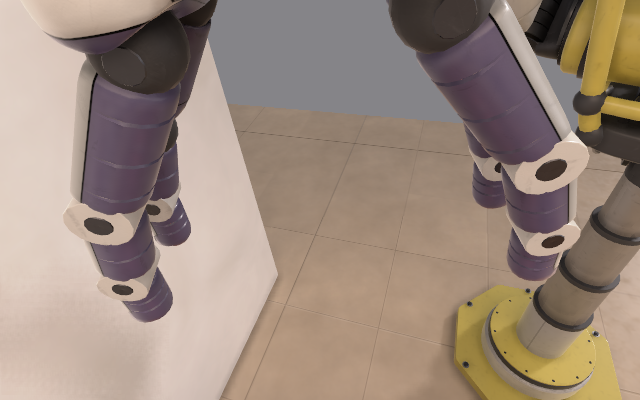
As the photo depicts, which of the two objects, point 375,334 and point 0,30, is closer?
point 0,30

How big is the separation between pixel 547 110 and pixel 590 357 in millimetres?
1570

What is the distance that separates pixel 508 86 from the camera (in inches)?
4.55

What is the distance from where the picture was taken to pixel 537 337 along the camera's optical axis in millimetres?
1246

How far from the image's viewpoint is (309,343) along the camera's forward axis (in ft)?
5.177

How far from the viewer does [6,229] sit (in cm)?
61.5

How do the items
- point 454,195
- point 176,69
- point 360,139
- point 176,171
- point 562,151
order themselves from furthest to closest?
point 360,139
point 454,195
point 176,171
point 562,151
point 176,69

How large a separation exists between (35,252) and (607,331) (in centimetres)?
196.2

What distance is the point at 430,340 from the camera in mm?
1538

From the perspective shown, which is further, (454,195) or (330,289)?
(454,195)

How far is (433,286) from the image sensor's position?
5.654ft

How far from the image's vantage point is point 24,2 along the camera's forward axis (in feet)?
0.310

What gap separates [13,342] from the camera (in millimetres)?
654

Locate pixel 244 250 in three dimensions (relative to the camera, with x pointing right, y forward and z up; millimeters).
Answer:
(-306, 1458, -204)

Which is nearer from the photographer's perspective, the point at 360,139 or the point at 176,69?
the point at 176,69

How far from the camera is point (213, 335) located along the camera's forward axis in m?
1.326

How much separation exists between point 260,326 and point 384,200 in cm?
102.1

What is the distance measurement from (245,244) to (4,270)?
0.873m

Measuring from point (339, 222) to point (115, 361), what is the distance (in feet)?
4.481

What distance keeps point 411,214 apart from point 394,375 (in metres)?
0.910

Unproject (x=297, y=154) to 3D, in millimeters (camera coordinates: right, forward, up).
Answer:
(-162, 2598, 328)

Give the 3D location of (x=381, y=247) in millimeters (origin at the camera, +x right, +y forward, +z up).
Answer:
(328, 1921, -253)

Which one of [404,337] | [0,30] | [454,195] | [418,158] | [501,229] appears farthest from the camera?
[418,158]
